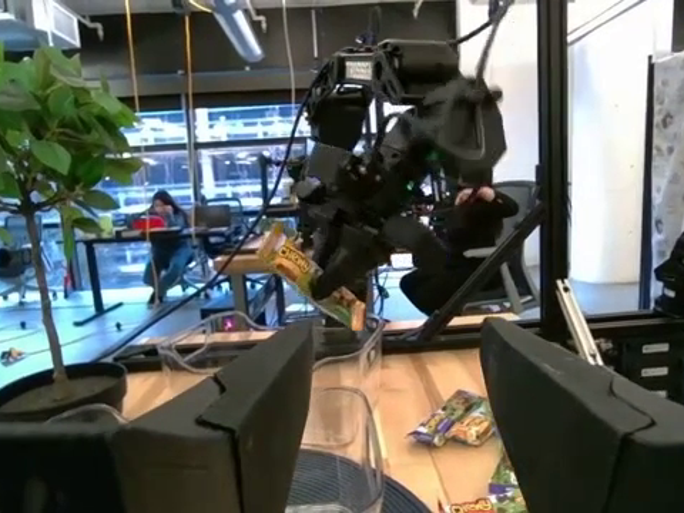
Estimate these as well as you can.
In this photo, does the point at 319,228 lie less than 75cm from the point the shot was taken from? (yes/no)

yes

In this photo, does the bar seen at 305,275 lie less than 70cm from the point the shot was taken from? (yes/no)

yes

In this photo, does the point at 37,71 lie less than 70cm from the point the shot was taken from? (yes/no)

yes

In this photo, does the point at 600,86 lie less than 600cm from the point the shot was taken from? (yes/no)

yes

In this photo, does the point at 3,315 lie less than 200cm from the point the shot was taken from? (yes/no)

no

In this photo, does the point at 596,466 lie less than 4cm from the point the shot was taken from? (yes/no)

no

